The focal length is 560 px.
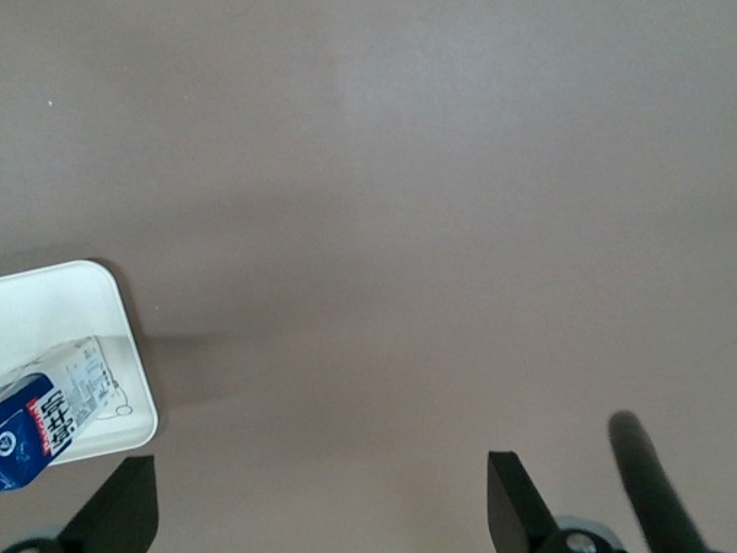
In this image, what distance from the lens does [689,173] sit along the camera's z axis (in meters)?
0.594

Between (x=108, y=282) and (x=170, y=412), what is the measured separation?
6.45 inches

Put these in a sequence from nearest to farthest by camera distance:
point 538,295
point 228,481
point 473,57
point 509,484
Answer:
point 509,484
point 473,57
point 538,295
point 228,481

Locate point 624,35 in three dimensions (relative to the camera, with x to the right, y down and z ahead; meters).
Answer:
(0.257, -0.242, 0.555)

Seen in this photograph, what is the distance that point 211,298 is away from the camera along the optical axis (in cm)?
60.3

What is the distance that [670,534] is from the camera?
10.1cm

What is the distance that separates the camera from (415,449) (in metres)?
0.661

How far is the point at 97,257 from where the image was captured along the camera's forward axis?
1.919ft

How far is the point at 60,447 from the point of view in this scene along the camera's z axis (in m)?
0.497

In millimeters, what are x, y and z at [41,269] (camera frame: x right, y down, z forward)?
(-344, -8, 580)

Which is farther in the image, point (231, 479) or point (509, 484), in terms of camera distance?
point (231, 479)

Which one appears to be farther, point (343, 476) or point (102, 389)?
point (343, 476)

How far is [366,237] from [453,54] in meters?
0.204

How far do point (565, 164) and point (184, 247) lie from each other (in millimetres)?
408

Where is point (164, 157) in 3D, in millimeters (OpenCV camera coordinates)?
(-208, -121, 563)

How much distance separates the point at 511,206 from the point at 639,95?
0.171 metres

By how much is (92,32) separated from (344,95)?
0.827ft

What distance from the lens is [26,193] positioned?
1.852ft

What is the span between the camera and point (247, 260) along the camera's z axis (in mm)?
594

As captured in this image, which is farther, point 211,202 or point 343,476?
point 343,476

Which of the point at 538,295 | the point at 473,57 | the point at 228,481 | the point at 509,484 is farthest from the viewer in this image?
the point at 228,481

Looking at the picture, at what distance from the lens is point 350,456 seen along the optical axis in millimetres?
659

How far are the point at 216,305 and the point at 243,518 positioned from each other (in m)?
0.267
